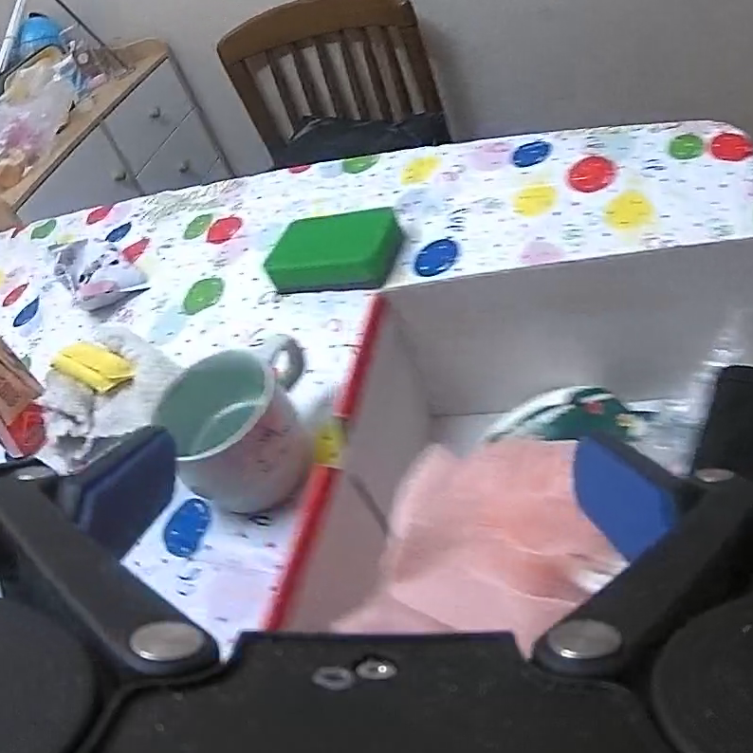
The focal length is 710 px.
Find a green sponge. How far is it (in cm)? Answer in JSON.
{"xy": [348, 248], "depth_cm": 54.1}
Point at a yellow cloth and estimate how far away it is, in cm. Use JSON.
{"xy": [90, 364], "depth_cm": 54.6}
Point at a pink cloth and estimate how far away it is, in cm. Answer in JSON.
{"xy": [490, 540], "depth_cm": 22.3}
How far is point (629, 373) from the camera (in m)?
0.36
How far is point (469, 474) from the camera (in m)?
0.24
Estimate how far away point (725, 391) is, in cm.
24.7
